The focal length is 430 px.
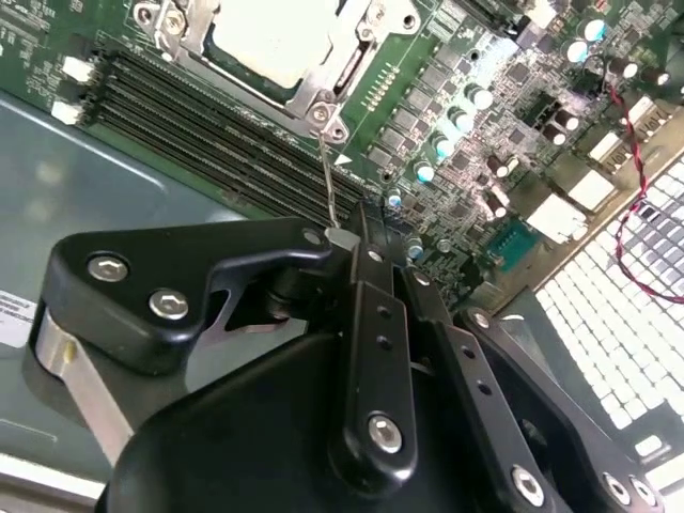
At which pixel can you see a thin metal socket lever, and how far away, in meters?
[327, 176], 0.207 meters

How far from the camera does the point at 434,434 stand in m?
0.075

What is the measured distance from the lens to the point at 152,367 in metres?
0.069

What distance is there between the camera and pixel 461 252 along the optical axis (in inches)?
9.27

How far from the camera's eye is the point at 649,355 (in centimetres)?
14.4

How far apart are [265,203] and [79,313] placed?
0.155m

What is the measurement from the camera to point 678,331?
0.456 ft

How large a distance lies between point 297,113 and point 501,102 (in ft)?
0.305

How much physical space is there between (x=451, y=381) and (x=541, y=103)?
0.159 m

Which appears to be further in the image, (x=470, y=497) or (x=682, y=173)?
(x=682, y=173)

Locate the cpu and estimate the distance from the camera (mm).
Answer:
(267, 33), 171 mm

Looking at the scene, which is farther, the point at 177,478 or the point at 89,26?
the point at 89,26

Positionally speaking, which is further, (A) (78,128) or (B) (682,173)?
(A) (78,128)

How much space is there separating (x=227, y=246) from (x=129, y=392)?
1.43 inches

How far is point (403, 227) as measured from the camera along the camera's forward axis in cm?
22.7

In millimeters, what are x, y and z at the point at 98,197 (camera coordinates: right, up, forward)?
(-116, 28, 203)

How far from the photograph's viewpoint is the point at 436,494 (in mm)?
64

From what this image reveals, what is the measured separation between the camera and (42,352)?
0.075 metres

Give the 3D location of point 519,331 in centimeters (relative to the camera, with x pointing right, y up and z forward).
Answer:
(8.3, -3.6, 19.4)
